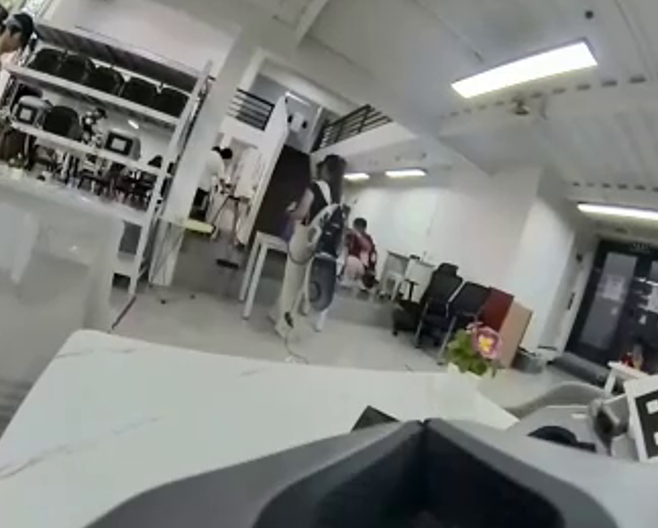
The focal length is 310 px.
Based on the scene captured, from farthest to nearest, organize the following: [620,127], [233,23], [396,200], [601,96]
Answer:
[396,200] > [233,23] > [620,127] > [601,96]

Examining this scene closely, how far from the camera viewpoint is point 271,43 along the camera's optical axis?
289.9cm

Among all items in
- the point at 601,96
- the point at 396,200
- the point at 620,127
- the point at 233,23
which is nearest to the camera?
the point at 601,96

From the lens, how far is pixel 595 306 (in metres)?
3.916

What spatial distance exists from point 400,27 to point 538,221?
116.88 inches

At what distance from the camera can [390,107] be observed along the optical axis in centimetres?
343.3

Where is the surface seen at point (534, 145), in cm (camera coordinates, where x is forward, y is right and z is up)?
(304.7, 241.5, 149.5)

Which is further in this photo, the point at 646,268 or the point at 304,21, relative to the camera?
the point at 646,268

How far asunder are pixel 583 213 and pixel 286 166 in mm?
6550

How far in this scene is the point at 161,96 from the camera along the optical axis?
2389 millimetres

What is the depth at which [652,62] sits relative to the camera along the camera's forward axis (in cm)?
113.3

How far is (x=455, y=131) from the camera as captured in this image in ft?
10.730

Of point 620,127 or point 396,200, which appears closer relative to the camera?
point 620,127

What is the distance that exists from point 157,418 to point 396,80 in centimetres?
374.4

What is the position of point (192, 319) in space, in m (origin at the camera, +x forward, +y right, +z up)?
(2.464, -1.103, -0.428)

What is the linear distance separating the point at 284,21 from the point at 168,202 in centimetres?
214.0

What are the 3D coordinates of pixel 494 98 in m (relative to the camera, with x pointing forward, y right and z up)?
(2.634, 1.602, 1.742)

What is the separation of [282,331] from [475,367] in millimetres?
2332

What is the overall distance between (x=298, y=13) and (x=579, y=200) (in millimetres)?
3956

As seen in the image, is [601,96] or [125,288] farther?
[125,288]

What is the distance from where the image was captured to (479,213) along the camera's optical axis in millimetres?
4041

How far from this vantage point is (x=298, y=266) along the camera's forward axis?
257.1cm

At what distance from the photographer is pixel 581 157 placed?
8.944 ft
